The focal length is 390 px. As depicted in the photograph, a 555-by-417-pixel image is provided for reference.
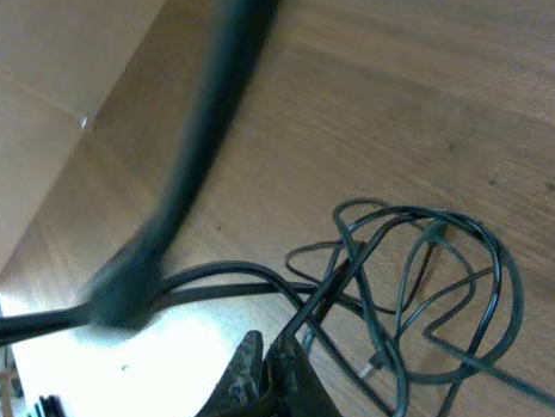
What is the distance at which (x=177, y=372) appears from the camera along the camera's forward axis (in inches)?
17.01

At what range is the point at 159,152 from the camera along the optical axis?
586 millimetres

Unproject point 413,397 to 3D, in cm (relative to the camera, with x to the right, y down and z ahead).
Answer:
(10.3, 14.3, 29.2)

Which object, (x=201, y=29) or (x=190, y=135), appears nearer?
(x=190, y=135)

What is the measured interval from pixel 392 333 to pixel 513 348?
3.37 inches

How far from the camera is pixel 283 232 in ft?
1.342

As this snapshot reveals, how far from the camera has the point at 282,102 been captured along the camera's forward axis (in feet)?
1.545

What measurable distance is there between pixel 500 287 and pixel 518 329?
0.030 meters

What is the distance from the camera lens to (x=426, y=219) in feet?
1.079

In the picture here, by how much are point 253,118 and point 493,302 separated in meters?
0.335

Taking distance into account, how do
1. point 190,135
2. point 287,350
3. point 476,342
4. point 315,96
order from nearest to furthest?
point 287,350, point 476,342, point 315,96, point 190,135

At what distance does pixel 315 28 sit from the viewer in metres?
0.479

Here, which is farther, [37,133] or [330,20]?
[37,133]

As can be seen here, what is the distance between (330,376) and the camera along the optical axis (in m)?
0.333

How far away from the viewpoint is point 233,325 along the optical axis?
1.337ft

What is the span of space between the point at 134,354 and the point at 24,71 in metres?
0.508

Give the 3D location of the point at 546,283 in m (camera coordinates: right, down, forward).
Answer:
(0.187, 0.052, 0.268)

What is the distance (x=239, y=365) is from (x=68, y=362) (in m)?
0.593

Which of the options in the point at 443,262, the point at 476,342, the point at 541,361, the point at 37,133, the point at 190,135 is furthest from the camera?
the point at 37,133

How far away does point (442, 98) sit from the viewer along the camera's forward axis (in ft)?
1.167

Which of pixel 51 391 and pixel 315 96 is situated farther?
pixel 51 391

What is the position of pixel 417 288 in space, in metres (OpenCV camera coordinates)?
(0.114, 0.065, 0.315)

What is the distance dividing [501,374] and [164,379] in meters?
0.343
